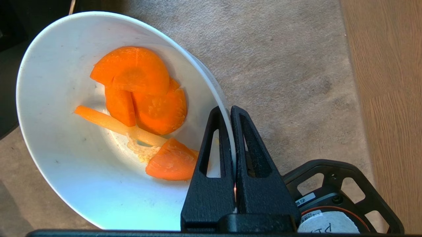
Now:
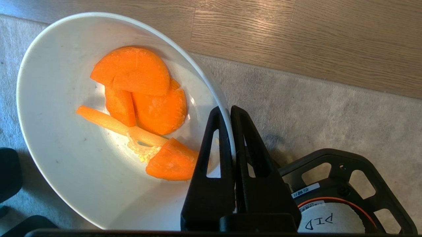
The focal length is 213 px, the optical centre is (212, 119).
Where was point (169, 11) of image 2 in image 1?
out of view
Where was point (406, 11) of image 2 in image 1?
out of view
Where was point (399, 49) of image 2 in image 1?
out of view
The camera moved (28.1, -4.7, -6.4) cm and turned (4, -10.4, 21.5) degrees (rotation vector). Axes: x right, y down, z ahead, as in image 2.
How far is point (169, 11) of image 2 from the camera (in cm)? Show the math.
Same point in image 1: out of view, so can't triangulate
Depth ≈ 72.4 cm
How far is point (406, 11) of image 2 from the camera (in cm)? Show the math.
Same point in image 1: out of view, so can't triangulate
Depth ≈ 62.6 cm
